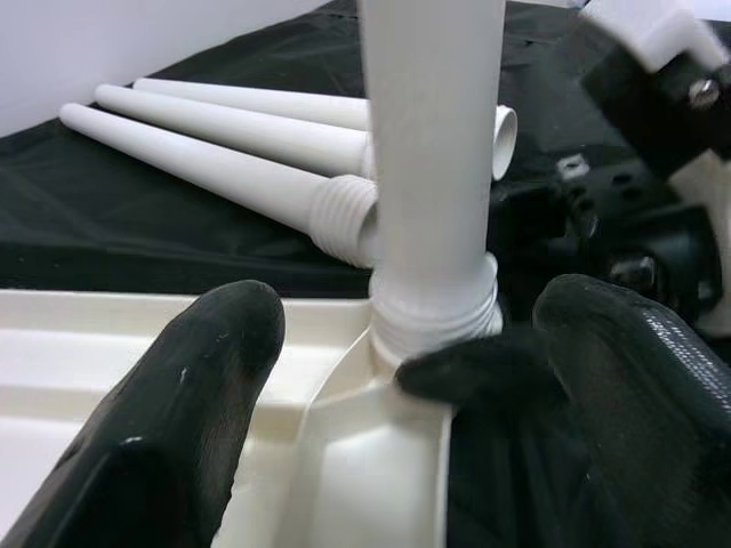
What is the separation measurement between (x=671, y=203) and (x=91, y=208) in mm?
318

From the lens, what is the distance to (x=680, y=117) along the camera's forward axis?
0.361ft

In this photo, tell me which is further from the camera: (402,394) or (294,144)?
(294,144)

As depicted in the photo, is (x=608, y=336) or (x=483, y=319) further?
(x=483, y=319)

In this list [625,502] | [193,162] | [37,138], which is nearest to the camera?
[625,502]

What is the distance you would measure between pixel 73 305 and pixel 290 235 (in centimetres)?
11.1

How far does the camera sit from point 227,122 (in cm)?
36.2

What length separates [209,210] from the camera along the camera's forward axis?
0.291 m

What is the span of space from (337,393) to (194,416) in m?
0.106

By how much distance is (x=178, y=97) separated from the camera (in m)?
0.410

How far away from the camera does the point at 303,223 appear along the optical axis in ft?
0.818

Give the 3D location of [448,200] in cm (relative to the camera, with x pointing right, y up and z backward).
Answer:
(2.2, 2.0, -13.1)

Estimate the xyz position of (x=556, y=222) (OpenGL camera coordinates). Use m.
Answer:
(0.068, 0.018, -0.168)

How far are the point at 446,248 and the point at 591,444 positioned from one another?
2.86 inches

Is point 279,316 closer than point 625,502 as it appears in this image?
No

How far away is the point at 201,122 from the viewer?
1.215 feet

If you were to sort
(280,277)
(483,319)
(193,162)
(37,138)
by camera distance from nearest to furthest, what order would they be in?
(483,319)
(280,277)
(193,162)
(37,138)

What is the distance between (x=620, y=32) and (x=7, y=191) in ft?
1.245

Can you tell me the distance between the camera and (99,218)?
292mm

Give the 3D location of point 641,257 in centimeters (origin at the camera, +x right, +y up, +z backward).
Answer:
(7.9, 0.4, -13.4)

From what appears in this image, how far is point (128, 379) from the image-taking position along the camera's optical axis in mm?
62

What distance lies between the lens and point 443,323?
152mm

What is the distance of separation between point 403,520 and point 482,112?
0.119 m
